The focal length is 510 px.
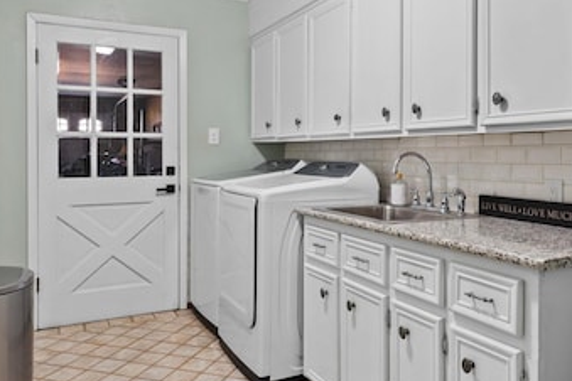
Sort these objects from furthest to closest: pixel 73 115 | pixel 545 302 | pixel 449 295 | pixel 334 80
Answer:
pixel 73 115, pixel 334 80, pixel 449 295, pixel 545 302

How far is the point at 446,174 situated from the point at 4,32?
3050 mm

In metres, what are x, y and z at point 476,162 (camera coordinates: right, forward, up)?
(0.92, 2.41, 0.14)

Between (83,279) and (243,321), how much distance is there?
1560 millimetres

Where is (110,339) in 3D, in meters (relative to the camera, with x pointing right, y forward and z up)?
(-1.14, 3.47, -0.97)

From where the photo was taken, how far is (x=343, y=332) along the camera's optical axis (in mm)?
2287

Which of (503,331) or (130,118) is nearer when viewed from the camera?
(503,331)

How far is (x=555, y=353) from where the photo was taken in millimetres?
1381

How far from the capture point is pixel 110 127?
3.85 meters

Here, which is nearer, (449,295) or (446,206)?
(449,295)

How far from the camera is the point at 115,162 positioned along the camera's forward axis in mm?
3875

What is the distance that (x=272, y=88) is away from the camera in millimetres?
3800

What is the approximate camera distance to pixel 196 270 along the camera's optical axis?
152 inches

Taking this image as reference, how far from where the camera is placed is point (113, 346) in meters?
3.35

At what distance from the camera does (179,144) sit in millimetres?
4034

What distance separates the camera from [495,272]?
4.86 feet

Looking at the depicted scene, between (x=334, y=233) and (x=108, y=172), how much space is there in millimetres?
2162

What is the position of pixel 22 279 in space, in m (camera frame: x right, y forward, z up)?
(-1.17, 2.38, -0.39)

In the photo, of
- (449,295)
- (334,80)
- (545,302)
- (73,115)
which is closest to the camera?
(545,302)

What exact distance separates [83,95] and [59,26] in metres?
0.50

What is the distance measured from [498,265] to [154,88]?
3.16 meters

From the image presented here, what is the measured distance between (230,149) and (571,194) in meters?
2.79

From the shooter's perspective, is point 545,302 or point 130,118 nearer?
point 545,302
